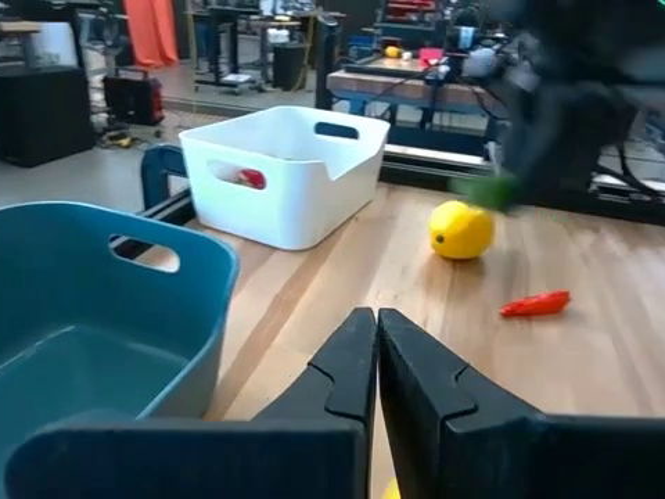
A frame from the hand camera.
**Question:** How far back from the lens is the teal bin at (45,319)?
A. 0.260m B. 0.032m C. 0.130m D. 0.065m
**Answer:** A. 0.260m

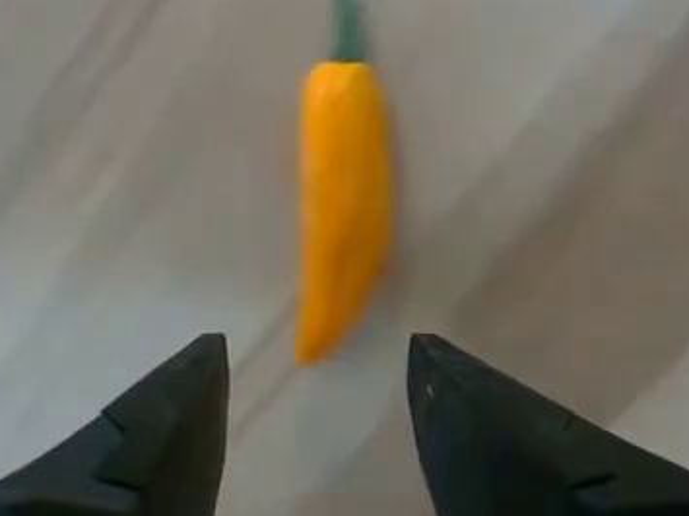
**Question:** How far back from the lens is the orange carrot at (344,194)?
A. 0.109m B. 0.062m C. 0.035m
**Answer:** A. 0.109m

